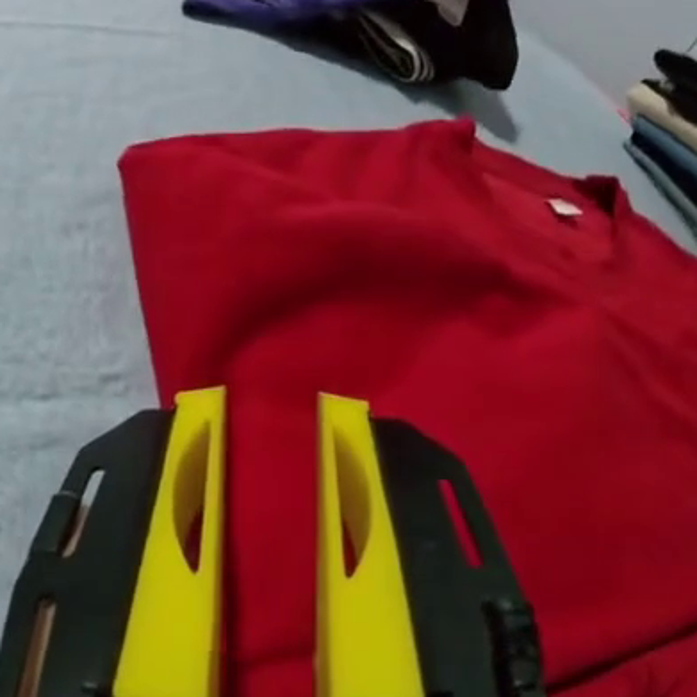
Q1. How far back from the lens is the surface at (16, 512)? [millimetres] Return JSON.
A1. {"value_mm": 139}

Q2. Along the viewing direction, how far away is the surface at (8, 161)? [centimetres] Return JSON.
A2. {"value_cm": 21}

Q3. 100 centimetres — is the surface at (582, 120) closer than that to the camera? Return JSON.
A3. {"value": true}

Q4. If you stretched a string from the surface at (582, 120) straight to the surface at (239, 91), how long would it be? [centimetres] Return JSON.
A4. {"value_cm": 57}

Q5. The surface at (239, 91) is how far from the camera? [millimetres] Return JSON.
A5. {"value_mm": 329}

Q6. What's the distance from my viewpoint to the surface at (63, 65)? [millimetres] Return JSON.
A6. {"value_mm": 274}

